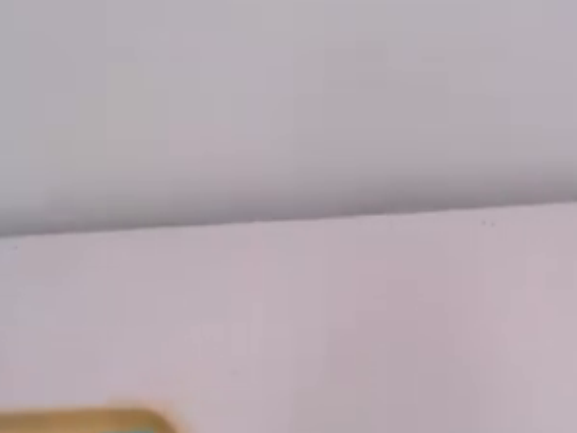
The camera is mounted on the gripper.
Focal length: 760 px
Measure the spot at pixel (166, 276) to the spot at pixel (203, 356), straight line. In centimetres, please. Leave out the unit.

8.9

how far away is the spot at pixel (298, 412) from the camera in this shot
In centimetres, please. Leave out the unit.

42.2

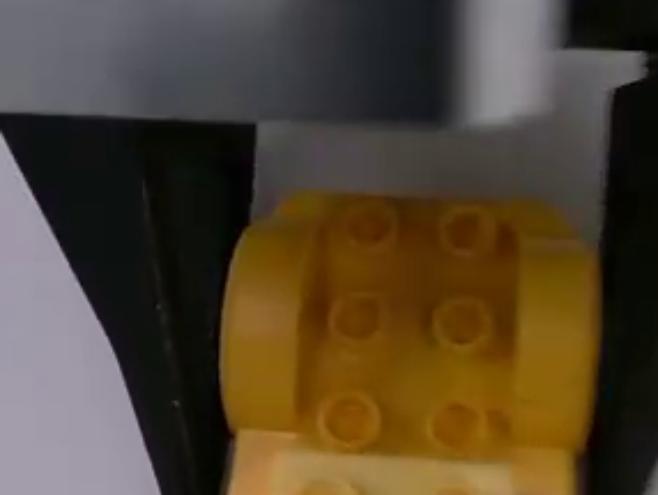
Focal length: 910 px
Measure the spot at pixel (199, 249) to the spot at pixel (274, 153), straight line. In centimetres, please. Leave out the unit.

5.7

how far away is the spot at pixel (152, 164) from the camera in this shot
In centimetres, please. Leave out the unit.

11.4

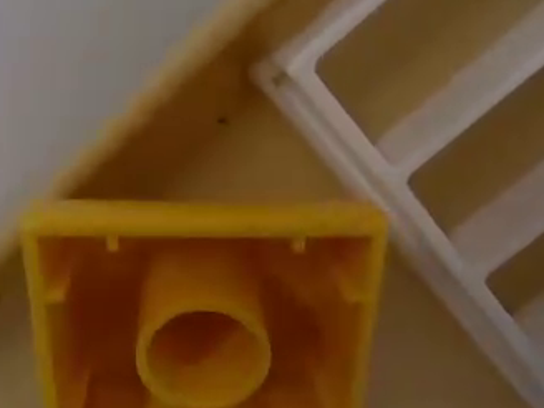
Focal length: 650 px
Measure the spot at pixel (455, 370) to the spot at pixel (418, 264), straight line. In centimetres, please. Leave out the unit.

2.5

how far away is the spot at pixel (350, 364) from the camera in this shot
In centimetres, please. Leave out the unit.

6.6

